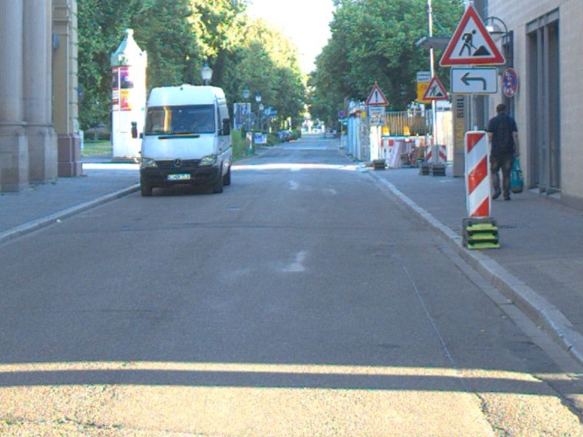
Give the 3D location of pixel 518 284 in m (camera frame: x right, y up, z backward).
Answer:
(2.15, -0.59, -12.36)

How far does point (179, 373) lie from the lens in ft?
27.3

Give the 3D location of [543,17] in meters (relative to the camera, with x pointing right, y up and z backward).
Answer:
(4.94, 3.77, -25.34)

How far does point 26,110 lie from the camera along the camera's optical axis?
3260 cm

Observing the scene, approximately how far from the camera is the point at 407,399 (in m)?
7.68

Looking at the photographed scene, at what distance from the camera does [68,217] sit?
77.6 ft

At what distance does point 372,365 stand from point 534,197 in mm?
17330

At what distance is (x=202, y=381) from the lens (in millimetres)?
8048

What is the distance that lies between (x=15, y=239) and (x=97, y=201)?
25.6ft

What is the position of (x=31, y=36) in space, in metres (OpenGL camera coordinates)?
(-6.56, 4.37, -32.47)

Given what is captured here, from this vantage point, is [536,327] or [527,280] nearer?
[536,327]

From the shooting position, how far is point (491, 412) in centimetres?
723

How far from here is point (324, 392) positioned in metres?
7.96

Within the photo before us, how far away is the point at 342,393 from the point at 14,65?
76.5ft

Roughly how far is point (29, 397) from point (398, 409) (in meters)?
2.15

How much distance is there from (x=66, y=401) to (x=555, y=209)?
15.4 meters

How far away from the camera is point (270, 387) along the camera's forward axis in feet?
25.9

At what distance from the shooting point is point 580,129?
71.2 feet

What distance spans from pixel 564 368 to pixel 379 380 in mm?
1394
